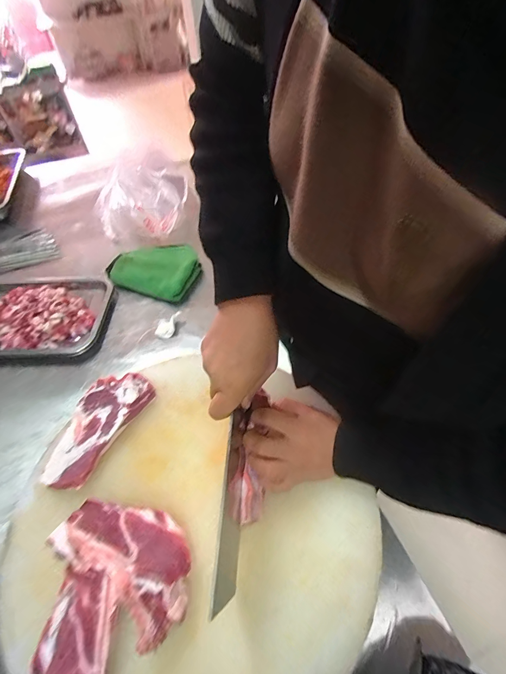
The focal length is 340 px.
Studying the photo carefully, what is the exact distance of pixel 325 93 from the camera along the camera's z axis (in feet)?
0.658

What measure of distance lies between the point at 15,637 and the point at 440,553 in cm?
126.5

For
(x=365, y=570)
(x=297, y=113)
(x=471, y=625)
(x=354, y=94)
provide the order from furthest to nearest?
(x=471, y=625) → (x=365, y=570) → (x=297, y=113) → (x=354, y=94)

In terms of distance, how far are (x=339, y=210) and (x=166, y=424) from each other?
1.279 ft

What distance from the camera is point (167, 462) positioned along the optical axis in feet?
1.535

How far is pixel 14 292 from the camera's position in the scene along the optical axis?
701mm

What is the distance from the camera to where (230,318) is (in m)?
0.347

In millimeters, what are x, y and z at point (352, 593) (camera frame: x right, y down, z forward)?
(107, 276, 365)

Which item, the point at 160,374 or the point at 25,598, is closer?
the point at 25,598

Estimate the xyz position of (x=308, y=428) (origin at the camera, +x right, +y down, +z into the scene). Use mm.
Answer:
(67, 112, 412)

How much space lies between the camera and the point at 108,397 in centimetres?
50.4

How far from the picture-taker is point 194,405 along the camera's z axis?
20.55 inches

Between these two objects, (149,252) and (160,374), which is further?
(149,252)

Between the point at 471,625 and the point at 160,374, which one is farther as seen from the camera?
the point at 471,625

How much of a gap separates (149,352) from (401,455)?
1.490 ft

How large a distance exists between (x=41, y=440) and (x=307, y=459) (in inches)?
16.89

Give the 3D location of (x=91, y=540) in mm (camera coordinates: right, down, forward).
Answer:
(-179, 225, 375)

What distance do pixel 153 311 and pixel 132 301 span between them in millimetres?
60

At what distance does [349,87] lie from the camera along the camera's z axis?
194 millimetres

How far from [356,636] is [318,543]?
3.41 inches

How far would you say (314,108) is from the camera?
21.1 cm

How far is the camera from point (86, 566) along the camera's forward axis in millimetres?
364

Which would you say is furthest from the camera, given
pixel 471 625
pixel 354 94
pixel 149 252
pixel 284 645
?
pixel 471 625
